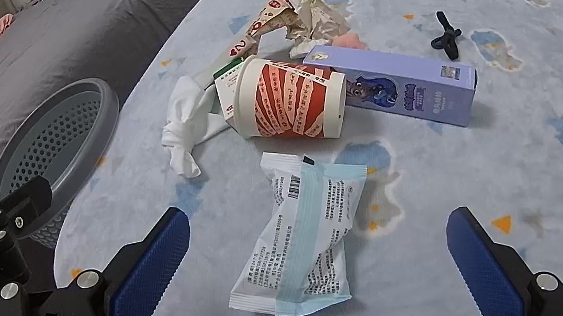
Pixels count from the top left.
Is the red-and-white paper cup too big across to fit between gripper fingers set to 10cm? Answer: No.
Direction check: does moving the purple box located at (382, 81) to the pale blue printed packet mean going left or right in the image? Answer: Left.
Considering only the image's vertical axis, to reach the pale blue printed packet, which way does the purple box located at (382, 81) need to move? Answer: Down.
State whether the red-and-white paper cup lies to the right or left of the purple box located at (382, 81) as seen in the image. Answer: Left.
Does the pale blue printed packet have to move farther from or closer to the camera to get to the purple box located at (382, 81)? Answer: Farther.
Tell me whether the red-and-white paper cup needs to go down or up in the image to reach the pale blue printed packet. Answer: Down.
